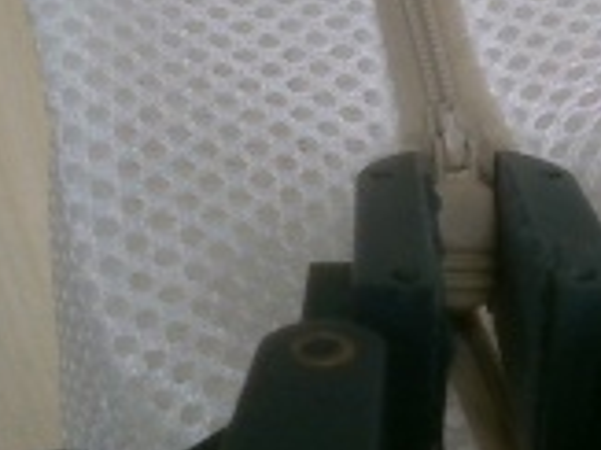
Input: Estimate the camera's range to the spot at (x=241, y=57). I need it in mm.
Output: 106 mm
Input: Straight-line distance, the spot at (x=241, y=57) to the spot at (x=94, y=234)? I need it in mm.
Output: 29 mm
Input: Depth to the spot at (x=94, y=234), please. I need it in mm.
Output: 98 mm
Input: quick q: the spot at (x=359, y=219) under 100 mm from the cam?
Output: Yes
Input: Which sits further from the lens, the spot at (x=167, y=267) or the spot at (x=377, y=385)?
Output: The spot at (x=167, y=267)
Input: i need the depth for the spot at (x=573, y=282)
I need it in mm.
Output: 70 mm
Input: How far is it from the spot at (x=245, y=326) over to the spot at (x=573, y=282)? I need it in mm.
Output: 41 mm
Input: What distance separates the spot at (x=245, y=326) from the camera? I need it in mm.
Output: 96 mm
